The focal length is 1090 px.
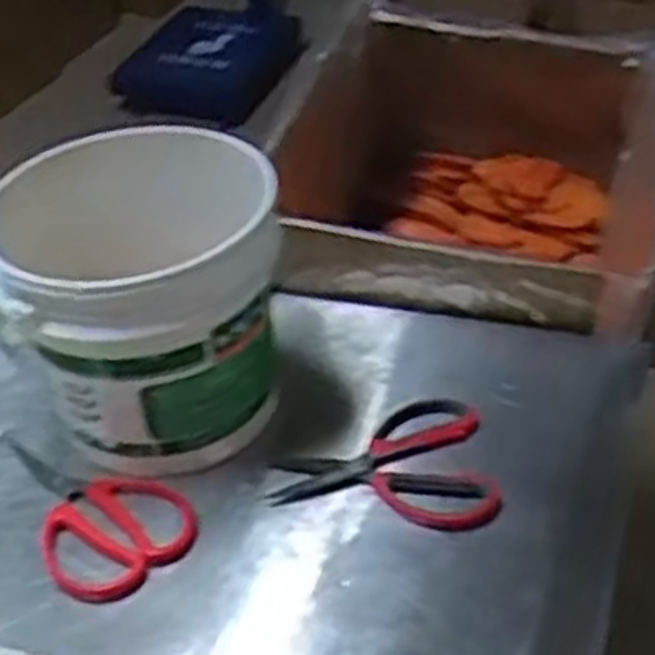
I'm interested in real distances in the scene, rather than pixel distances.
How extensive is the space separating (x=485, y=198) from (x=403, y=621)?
608 mm

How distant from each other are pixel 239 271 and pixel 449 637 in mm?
255

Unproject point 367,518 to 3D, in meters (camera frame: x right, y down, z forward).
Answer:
(0.026, 0.124, 0.703)

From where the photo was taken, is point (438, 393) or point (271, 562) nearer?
point (271, 562)

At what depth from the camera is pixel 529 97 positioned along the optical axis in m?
1.089

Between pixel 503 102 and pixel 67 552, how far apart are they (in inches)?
25.33

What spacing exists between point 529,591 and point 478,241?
0.560 meters

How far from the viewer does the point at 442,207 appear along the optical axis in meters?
1.188

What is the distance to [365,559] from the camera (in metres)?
0.683

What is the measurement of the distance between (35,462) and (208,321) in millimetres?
193

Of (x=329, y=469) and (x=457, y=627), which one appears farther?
(x=329, y=469)

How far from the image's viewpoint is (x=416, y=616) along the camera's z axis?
0.651 meters

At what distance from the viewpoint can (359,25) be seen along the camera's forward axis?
108.9cm

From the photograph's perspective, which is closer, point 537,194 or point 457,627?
point 457,627

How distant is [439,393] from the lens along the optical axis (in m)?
0.789

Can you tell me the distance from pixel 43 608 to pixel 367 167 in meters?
0.711

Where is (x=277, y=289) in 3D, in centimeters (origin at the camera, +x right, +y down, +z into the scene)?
(-4.2, -3.2, 90.5)

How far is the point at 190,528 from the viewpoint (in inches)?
28.07

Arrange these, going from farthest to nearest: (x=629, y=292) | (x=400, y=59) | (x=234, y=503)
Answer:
(x=400, y=59) → (x=629, y=292) → (x=234, y=503)

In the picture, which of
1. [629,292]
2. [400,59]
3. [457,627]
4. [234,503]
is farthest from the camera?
[400,59]

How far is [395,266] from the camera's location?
33.51 inches

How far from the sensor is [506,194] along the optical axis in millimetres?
1149

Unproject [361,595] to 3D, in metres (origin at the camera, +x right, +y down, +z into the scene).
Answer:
(0.021, 0.165, 0.663)
